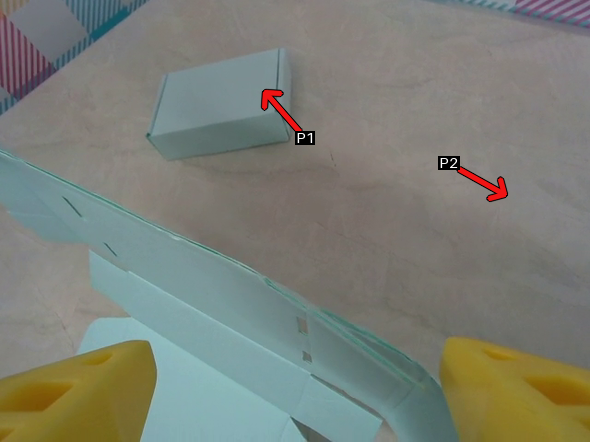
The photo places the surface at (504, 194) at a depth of 300 millimeters.
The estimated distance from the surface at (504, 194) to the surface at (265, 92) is 246 millimeters.
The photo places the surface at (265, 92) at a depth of 375 millimeters.
